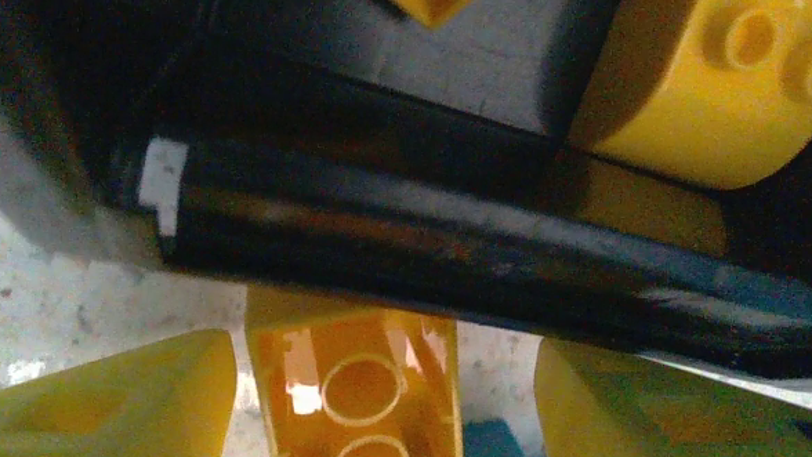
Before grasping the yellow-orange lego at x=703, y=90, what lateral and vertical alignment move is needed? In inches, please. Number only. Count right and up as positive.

[+1.8, +1.9]

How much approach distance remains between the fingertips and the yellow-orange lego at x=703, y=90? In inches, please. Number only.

0.2

